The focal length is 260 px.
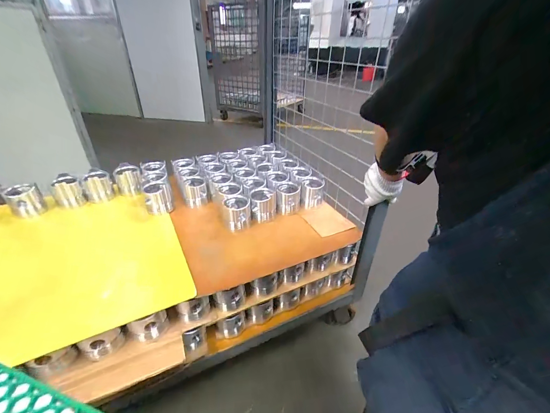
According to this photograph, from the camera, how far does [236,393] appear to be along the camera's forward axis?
2.362ft

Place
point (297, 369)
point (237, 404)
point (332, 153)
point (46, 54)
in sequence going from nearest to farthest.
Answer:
point (237, 404)
point (297, 369)
point (332, 153)
point (46, 54)

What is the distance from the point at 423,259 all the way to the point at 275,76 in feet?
3.029

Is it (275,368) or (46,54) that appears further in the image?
(46,54)

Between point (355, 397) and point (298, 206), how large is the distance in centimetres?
57.2

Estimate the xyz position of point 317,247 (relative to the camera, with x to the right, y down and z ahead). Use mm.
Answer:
(118, 112, 724)

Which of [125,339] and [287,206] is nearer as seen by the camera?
[125,339]

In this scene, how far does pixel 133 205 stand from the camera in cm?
88.0

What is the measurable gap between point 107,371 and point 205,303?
226 mm

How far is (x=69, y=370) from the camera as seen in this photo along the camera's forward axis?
21.18 inches

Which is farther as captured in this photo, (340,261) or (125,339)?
(340,261)

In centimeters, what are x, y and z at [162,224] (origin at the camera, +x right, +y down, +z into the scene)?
(-39.1, 6.3, 91.6)

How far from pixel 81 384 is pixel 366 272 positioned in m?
0.742

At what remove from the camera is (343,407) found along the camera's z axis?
28.65 inches

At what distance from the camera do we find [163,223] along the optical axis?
3.009 feet

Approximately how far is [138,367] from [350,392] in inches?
22.48

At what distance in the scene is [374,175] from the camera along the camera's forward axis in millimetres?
627

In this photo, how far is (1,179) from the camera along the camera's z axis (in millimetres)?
1757

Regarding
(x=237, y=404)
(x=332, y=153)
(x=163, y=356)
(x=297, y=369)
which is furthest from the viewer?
(x=332, y=153)

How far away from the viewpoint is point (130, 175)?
90.5cm

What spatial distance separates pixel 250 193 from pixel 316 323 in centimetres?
49.0

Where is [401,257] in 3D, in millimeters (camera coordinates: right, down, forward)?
(349, 140, 725)

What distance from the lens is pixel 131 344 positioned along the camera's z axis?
588mm
